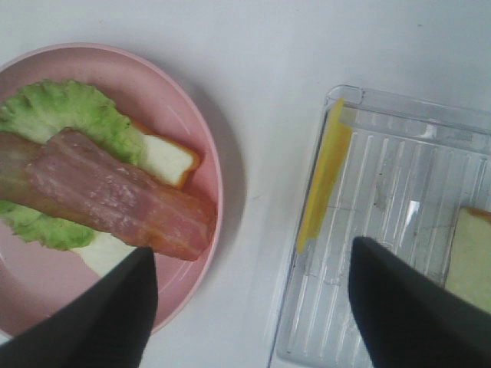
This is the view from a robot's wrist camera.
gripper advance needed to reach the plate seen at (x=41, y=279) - 13.8 centimeters
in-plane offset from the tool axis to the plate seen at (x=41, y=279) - Left by 14.7 centimeters, down by 10.4 centimeters
